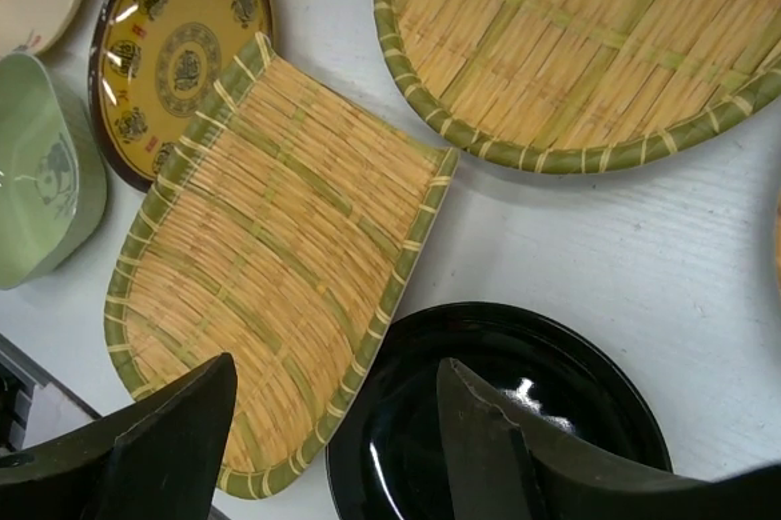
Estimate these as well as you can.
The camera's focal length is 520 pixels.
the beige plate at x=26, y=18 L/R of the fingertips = left
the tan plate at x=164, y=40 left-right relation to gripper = left
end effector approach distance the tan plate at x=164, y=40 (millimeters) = 251
